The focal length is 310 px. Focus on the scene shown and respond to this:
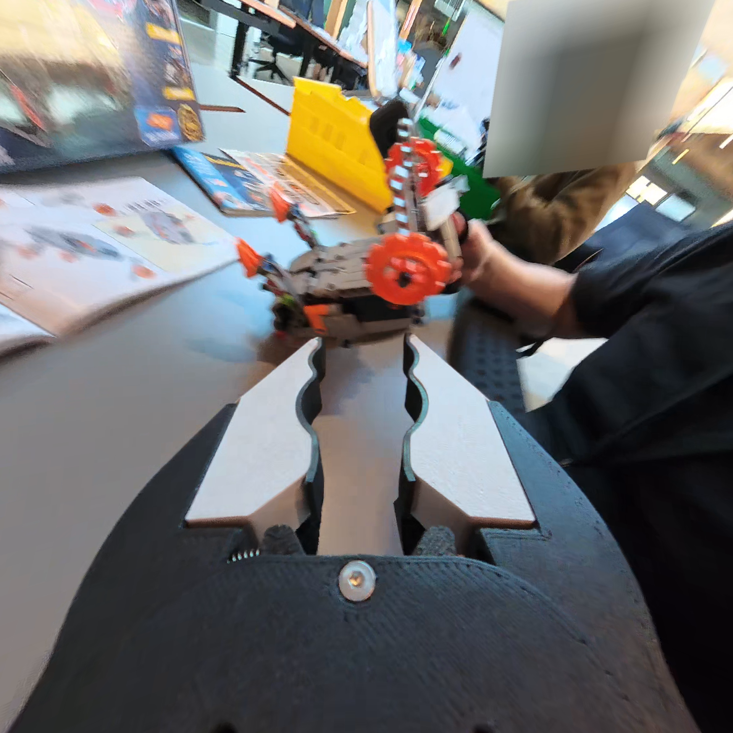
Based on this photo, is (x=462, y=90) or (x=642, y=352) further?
(x=462, y=90)

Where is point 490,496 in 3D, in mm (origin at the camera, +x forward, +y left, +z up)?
(67, -27, -28)

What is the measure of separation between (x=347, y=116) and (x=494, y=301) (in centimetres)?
37.4

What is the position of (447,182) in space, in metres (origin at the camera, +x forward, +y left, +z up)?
(0.286, -0.075, 0.171)

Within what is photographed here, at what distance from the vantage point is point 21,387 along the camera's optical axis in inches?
5.97

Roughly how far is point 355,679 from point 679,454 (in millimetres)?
335

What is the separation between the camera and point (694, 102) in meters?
4.698

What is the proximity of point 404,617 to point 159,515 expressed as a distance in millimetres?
52

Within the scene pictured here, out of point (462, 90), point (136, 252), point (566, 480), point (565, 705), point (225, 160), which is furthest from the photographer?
point (462, 90)

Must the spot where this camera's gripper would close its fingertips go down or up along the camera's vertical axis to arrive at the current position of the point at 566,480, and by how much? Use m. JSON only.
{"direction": "down", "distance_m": 0.040}

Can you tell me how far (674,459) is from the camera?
256 millimetres

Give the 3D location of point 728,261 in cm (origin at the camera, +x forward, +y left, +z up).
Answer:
(28.7, -33.8, 9.8)

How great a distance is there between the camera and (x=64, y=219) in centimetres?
22.3

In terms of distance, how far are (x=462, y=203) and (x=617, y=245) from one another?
0.772 meters

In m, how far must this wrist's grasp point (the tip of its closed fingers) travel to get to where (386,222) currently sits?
0.167

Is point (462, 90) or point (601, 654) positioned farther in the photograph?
point (462, 90)

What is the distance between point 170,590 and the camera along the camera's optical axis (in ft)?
0.172

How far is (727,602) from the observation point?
198mm

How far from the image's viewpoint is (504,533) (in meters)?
0.061

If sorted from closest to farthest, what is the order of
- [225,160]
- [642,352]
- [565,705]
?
[565,705] < [642,352] < [225,160]

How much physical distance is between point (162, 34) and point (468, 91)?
3874mm

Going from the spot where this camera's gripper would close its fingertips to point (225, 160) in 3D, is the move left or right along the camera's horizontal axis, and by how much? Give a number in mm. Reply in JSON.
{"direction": "left", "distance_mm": 187}

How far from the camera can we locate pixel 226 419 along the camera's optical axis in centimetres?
8.8

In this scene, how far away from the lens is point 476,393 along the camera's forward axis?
9.7 centimetres

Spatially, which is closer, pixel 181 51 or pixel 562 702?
pixel 562 702

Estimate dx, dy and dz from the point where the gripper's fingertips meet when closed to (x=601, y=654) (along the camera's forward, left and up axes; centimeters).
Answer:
(-10.8, -3.5, -5.7)
